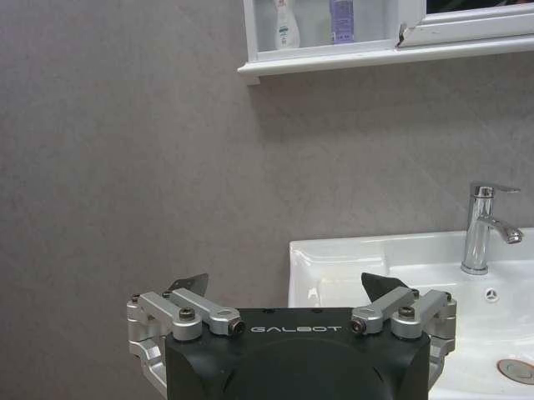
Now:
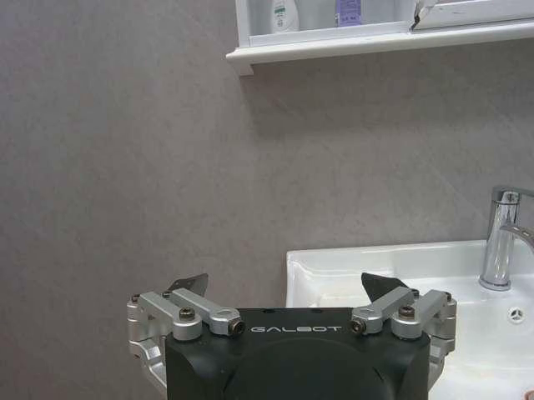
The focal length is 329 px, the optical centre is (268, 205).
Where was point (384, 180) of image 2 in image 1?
[376, 177]
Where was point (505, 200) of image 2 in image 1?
[481, 194]
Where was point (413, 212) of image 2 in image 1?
[402, 206]
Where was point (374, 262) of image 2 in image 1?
[368, 250]
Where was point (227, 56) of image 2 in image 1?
[238, 70]
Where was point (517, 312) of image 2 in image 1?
[492, 292]
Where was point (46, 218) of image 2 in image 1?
[72, 213]
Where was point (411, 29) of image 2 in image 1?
[397, 47]
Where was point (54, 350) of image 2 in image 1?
[77, 333]
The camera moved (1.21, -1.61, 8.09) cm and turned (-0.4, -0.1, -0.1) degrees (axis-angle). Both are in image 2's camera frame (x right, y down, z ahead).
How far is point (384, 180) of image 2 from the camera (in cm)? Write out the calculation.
Match in image 1: (376, 177)
Lens distortion: small
Without the rotation = (376, 177) rotated by (0.4, 0.1, 0.1) degrees = (377, 175)
Parallax in x = 377 - 384 = -7 px, too small to triangulate
Depth ≈ 66.7 cm
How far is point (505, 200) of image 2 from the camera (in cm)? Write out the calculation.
Match in image 1: (481, 194)
Lens distortion: small
Without the rotation = (481, 194) rotated by (0.4, 0.1, 0.1) degrees = (482, 192)
Parallax in x = 482 - 505 = -23 px
Pixels from centre = 482 - 268 = 214 px
Depth = (focal length × move right - pixels from centre × move ahead) / parallax = (329 × 1.21 - 214 × 8.09) / (-23) = (398.09 - 1731.26) / (-23) = -1333.17 / (-23) = 58.0 cm
